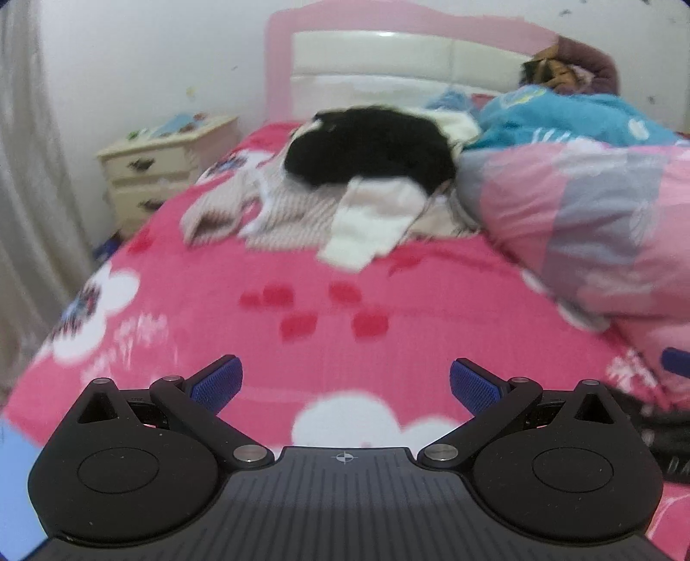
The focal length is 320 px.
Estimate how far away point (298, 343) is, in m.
0.378
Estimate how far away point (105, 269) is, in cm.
46.1
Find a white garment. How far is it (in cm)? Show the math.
Pixel: (374, 213)
Edges: (338, 207), (403, 237)
Size in the image = √((403 - 338)² + (237 - 207)²) = 72 px
Real size ≈ 11.7 cm
Depth = focal length · real size / size in the image = 320 · 11.7 / 72 = 52.0 cm
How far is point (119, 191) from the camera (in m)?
1.112
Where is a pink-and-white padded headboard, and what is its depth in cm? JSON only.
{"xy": [331, 53], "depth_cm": 100.6}
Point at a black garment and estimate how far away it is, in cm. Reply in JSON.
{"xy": [370, 143], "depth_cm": 52.3}
